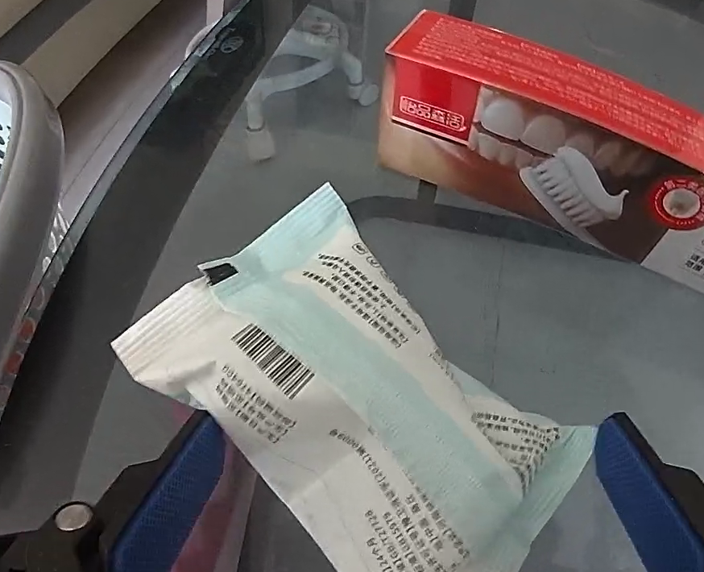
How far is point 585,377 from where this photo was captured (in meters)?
0.141

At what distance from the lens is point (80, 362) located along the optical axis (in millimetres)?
148

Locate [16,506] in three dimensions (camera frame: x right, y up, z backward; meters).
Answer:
(-0.110, -0.069, -0.119)

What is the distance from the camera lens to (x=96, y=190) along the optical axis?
0.180 meters

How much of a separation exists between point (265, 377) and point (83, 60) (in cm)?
84.3

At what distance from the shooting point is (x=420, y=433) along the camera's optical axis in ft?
0.320

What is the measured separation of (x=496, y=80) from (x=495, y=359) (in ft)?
0.276

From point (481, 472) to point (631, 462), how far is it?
32 mm

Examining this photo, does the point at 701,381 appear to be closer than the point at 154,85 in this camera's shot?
Yes

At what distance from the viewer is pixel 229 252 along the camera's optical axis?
0.173 meters

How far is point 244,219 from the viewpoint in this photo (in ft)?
0.594

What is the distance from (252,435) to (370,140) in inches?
5.59

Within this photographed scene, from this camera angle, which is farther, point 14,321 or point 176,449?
point 14,321

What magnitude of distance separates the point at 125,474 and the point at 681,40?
1.430 feet

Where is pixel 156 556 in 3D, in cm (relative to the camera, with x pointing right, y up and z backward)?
(-3.6, -4.7, -7.3)

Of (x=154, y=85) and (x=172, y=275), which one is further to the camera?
(x=154, y=85)

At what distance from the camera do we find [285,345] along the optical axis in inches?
4.19

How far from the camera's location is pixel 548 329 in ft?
0.492

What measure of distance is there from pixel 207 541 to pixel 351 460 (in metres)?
0.062

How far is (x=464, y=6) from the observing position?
0.941ft

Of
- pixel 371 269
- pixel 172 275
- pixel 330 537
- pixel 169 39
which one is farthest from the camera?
pixel 169 39

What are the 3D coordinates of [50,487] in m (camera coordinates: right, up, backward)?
(-0.097, -0.062, -0.125)

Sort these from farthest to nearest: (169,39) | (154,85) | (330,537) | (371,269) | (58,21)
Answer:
(169,39) → (154,85) → (58,21) → (371,269) → (330,537)
